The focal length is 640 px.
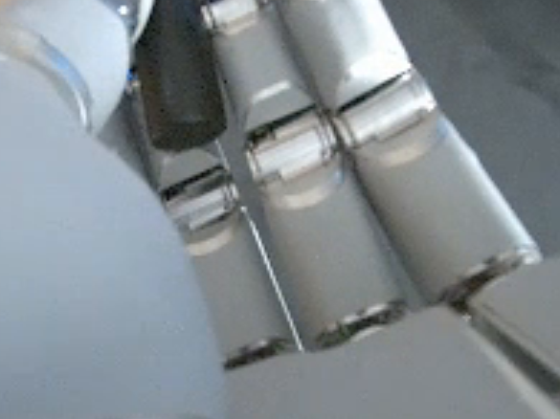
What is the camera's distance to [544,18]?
64.1cm

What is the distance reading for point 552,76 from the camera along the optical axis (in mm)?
645

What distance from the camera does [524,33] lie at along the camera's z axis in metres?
0.642

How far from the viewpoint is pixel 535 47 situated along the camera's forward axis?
0.643 metres

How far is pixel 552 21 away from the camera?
0.642m
